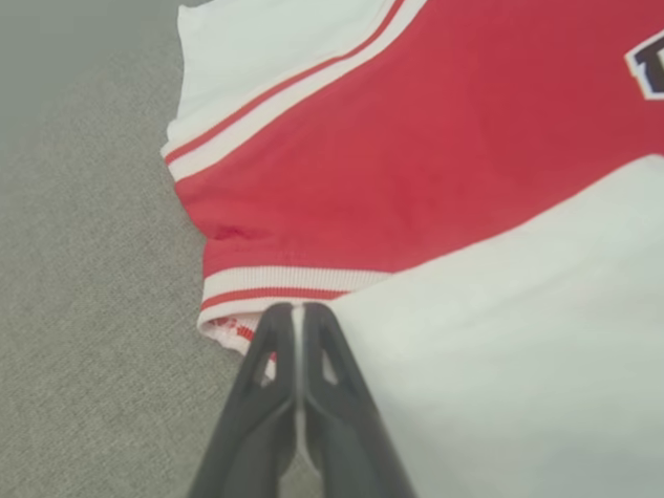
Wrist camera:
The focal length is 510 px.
farthest of the spot at column 17, row 160 and the spot at column 205, row 407 = The spot at column 17, row 160.
the spot at column 216, row 187 camera distance = 7 inches.
the spot at column 337, row 120 distance from lens = 7 inches.
the spot at column 132, row 360 z distance from camera = 6 inches.
depth to the spot at column 181, row 257 = 7 inches.
Euclidean the spot at column 337, row 120–the spot at column 216, row 187 = 2 inches.
sensor-to-spot at column 564, row 30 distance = 6 inches.
